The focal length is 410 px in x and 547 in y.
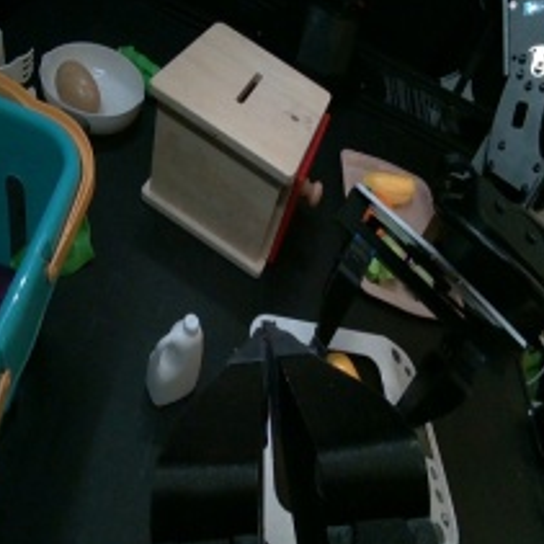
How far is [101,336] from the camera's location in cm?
36.0

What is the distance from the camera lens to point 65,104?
0.468 meters

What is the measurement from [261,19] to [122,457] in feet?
2.147

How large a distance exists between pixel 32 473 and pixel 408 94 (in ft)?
2.490

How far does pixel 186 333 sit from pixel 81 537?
0.430ft

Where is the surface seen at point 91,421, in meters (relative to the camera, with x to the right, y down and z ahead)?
(-0.147, 0.091, 0.321)

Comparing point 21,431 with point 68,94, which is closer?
point 21,431

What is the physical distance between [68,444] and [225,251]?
0.702 feet

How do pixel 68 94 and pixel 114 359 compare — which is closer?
pixel 114 359

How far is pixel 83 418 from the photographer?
31.9 centimetres

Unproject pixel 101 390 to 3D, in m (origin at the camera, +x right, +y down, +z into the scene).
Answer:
(-0.144, 0.075, 0.335)

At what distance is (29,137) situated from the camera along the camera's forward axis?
0.283 meters

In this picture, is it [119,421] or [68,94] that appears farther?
[68,94]

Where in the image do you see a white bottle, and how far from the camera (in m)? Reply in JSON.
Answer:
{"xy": [176, 359], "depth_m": 0.314}

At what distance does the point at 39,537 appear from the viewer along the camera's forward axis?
0.271m

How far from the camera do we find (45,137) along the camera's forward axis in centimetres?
28.2

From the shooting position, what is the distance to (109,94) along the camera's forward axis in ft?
1.731

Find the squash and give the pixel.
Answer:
(341, 364)

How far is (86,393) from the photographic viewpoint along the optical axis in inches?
13.02
